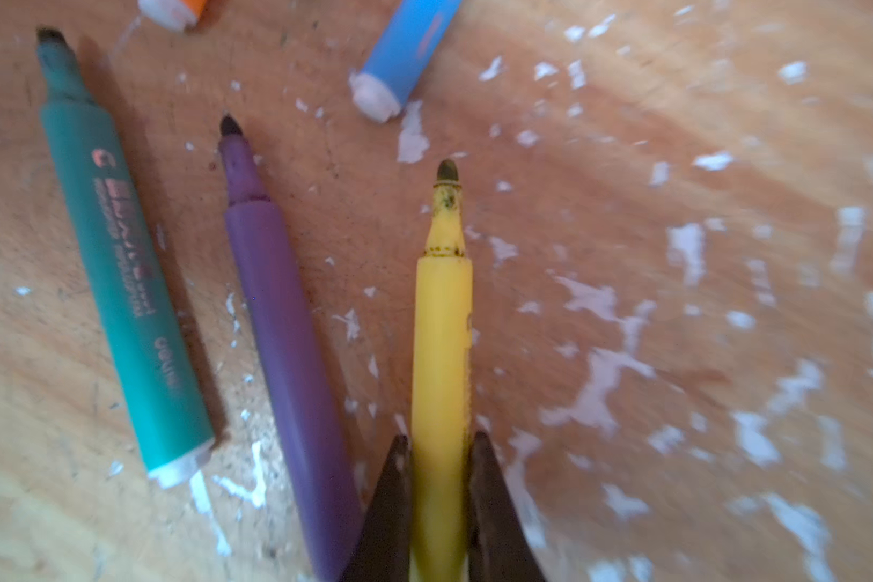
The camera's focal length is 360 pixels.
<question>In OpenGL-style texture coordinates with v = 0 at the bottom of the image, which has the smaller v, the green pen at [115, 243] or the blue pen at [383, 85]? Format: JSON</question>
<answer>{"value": "the green pen"}</answer>
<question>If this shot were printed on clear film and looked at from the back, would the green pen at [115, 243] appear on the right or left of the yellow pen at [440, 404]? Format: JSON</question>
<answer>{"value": "right"}</answer>
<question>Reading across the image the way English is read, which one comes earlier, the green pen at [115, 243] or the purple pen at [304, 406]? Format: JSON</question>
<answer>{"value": "the green pen"}</answer>
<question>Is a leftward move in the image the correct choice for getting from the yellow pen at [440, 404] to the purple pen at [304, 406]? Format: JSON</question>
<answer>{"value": "yes"}</answer>
